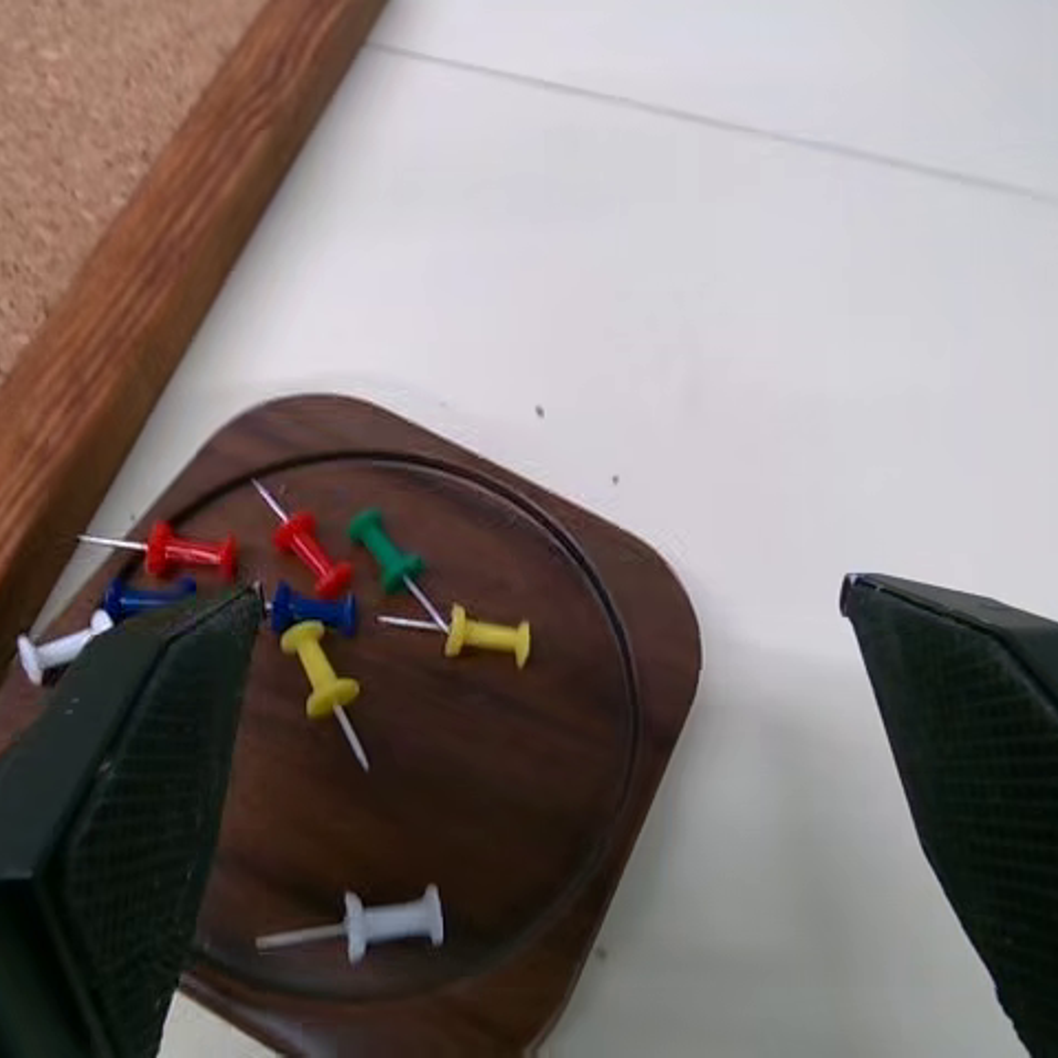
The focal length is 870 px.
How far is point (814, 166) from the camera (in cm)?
22.4
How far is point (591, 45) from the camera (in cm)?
23.6
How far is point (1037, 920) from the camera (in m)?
0.069
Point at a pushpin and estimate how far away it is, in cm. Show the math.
Position in the image: (382, 924)
Endpoints: (259, 949), (442, 908)
Size in the image = √((442 − 259)² + (949 − 908)²) = 188 px
True size ≈ 2.5 cm
Depth = focal length × true size / size in the image = 870 × 2.5 / 188 = 11.6 cm
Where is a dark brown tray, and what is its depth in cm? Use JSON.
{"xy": [510, 783], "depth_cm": 12.6}
